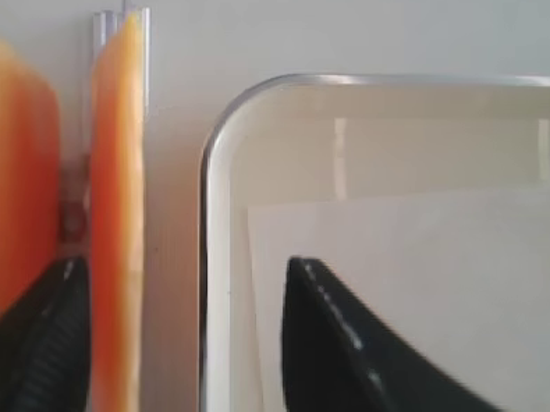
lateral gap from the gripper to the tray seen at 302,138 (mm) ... right by 39
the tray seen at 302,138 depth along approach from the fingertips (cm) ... 10.1
